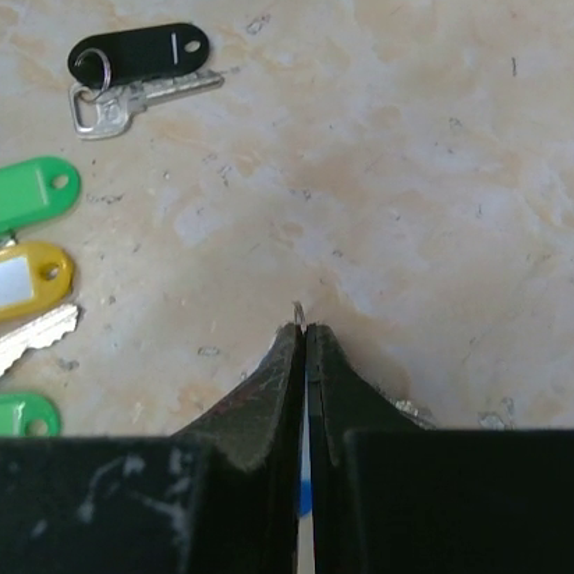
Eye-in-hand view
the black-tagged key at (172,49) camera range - 189mm
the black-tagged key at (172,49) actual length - 49mm
